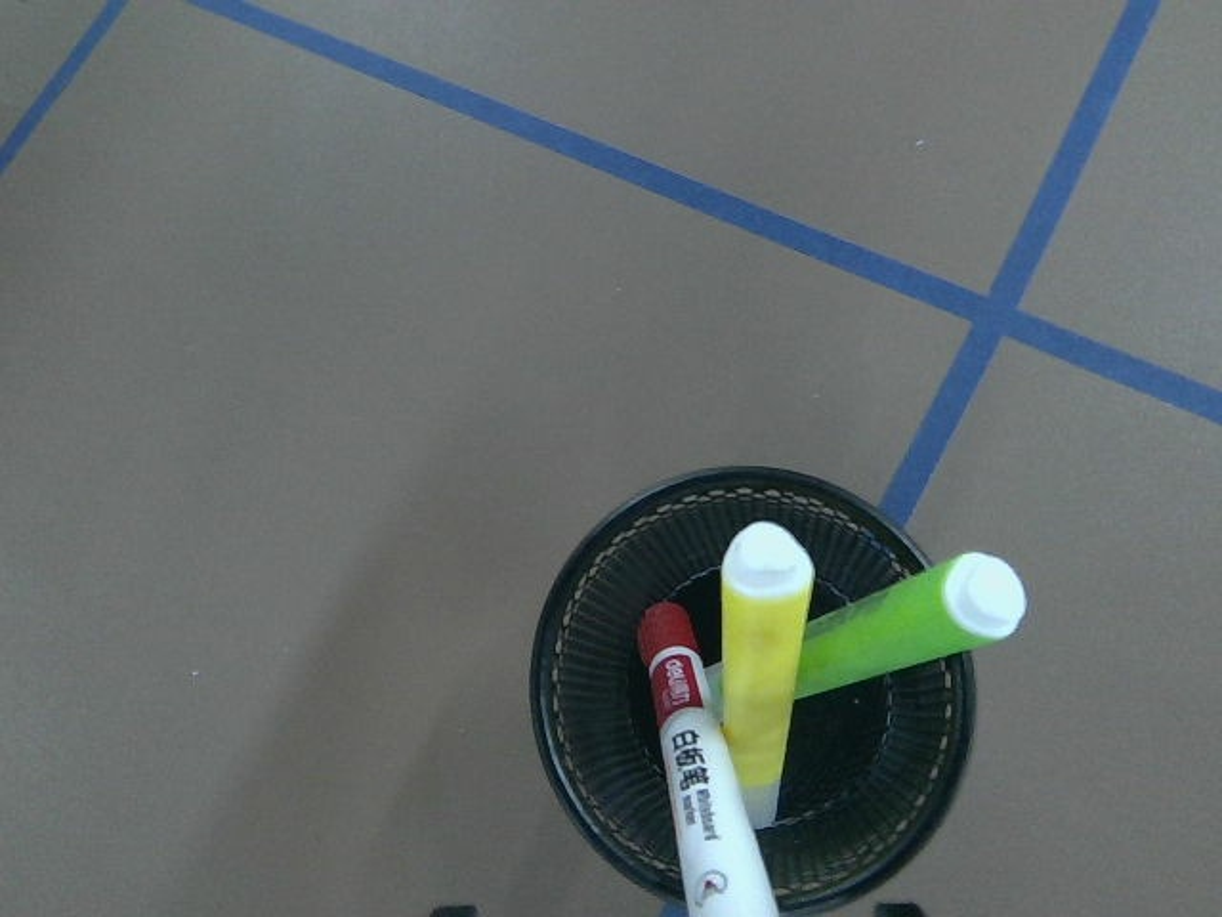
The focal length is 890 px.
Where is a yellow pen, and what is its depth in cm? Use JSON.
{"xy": [766, 568], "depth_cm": 16.3}
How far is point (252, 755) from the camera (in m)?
0.30
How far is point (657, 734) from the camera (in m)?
0.23
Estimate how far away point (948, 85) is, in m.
0.31
